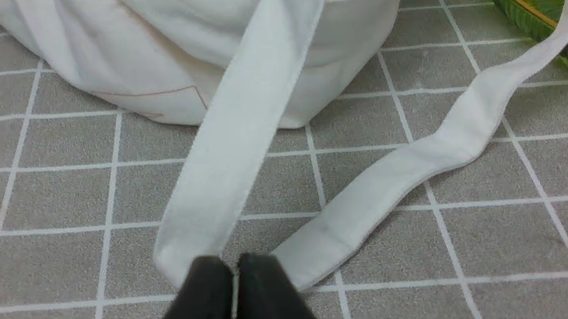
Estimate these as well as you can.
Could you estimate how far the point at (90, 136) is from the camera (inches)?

Approx. 13.5 inches.

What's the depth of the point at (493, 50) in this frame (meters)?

Approx. 0.405 meters.

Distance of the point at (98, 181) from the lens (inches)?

Approx. 12.7 inches.

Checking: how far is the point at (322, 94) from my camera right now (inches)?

Approx. 13.0 inches.

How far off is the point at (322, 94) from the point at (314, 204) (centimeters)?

Approx. 5.2 centimeters.

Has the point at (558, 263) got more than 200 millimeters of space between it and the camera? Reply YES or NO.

YES.

